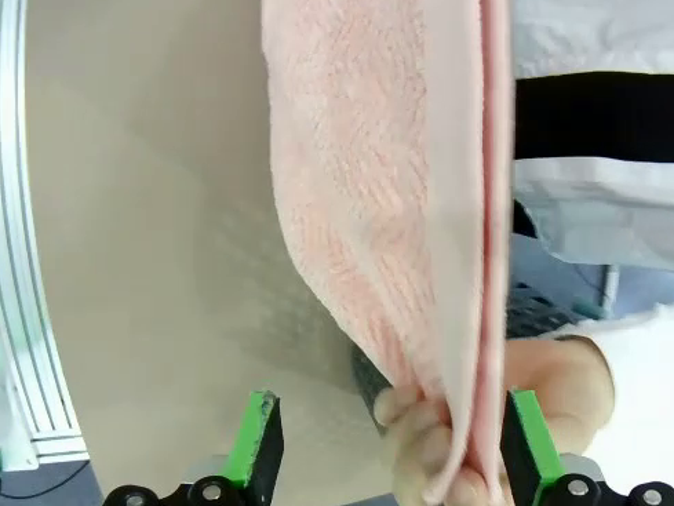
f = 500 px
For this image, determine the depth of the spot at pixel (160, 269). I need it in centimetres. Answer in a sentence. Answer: Seen from the camera, the spot at pixel (160, 269) lies at a depth of 53.3 cm.
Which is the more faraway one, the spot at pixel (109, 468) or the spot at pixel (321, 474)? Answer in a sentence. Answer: Checking the spot at pixel (109, 468) against the spot at pixel (321, 474), the farther from the camera turns out to be the spot at pixel (321, 474).
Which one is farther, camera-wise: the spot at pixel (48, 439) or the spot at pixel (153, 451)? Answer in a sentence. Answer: Looking at the spot at pixel (48, 439) and the spot at pixel (153, 451), the one further back is the spot at pixel (48, 439).
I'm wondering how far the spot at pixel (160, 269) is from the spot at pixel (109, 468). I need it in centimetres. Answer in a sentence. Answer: As the crow flies, the spot at pixel (109, 468) to the spot at pixel (160, 269) is 27.5 cm.
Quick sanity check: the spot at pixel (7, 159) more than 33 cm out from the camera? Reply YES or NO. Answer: YES.
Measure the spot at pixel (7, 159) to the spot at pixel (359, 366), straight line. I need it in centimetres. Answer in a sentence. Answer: The spot at pixel (359, 366) lies at a distance from the spot at pixel (7, 159) of about 55.6 cm.
